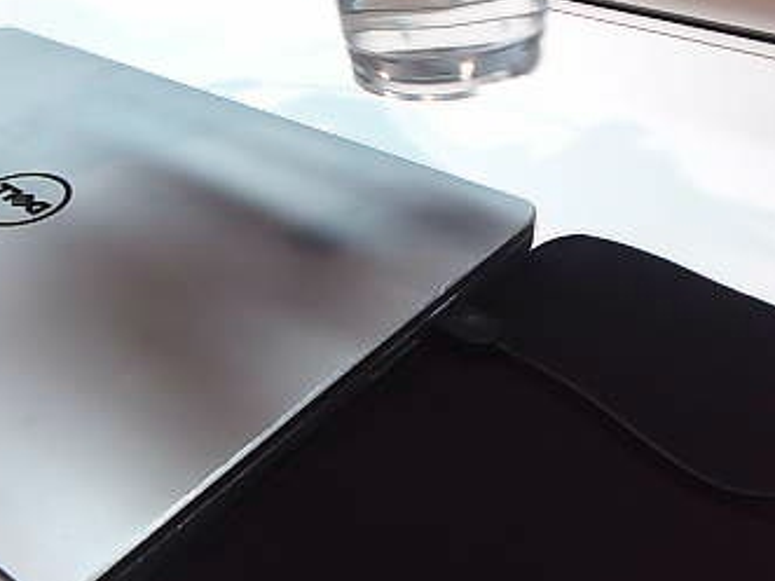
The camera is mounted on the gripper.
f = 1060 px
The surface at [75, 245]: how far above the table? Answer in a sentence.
Its height is 0.8 inches.

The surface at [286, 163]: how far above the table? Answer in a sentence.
It's 0.8 inches up.

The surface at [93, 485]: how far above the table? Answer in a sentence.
Its height is 0.8 inches.

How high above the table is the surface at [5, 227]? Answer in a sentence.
Its height is 0.8 inches.

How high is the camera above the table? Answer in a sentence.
It's 8.7 inches up.

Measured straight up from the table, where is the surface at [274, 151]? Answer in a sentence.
It's 0.8 inches up.

